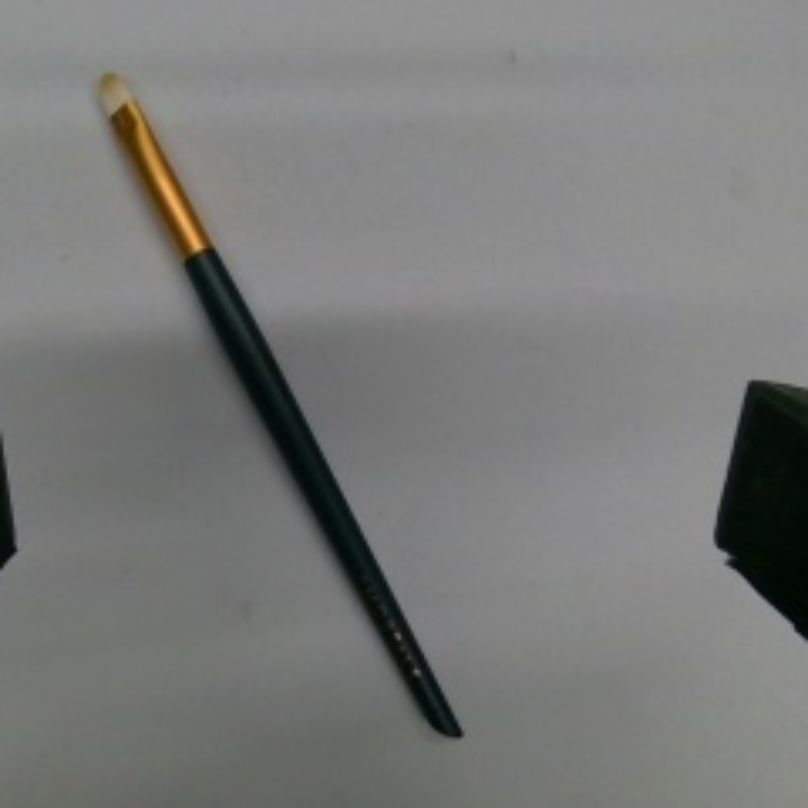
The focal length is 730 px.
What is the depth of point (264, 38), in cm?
16.3
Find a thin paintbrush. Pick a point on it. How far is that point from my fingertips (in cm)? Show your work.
Where the fingertips would meet: pixel (375, 453), depth ≈ 11.4 cm
Thin paintbrush: pixel (281, 405), depth ≈ 15.0 cm
Ahead = object depth - fingertip depth = 15.0 - 11.4 = 3.6 cm
Right of the fingertips ≈ -1.6 cm
Down from the fingertips ≈ -0.7 cm
Straight-line distance = √(ahead² + right² + down²) = √(3.6² + (-1.6)² + (-0.7)²) = 4.0 cm
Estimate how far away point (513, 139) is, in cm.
17.0
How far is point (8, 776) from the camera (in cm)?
13.5
